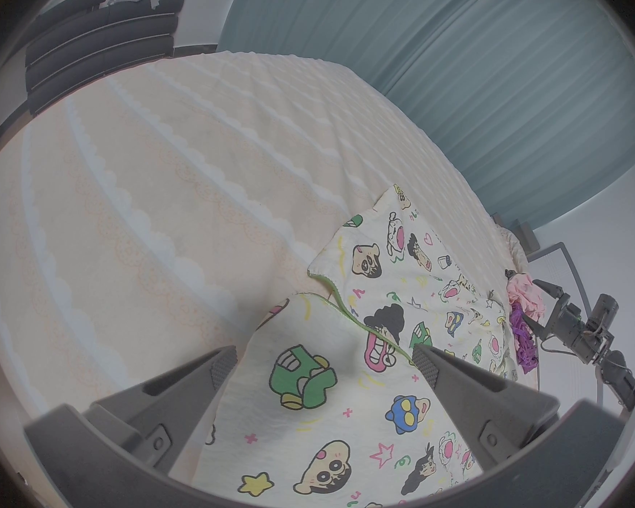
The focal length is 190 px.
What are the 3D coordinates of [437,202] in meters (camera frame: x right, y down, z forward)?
(0.306, -0.133, 0.416)

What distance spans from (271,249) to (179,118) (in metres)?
0.198

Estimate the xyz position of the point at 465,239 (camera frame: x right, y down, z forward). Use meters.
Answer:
(0.405, -0.043, 0.428)

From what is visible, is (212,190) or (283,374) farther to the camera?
(212,190)

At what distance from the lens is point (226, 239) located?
0.446 ft

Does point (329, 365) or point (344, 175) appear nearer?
point (329, 365)

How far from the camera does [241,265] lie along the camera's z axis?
13.3 cm

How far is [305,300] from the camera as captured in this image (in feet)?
0.467

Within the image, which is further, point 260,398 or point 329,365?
point 329,365

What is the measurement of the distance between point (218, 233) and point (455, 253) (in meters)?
0.426

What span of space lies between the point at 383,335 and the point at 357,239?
99 mm

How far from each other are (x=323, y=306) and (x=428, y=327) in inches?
5.77

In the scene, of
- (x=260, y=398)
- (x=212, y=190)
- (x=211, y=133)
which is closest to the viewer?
(x=260, y=398)

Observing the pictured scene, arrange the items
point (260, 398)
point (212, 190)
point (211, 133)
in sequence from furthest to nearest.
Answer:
1. point (211, 133)
2. point (212, 190)
3. point (260, 398)

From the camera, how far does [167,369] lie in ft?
0.270

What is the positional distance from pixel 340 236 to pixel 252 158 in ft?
0.415

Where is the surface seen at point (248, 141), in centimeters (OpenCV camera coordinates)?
(-8.0, -13.1, 19.2)

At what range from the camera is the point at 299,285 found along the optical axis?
0.149 metres

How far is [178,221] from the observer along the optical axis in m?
0.122

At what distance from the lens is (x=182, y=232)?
121mm

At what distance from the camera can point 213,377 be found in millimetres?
71

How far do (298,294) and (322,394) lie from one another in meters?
0.076

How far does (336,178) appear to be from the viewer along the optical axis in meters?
0.232
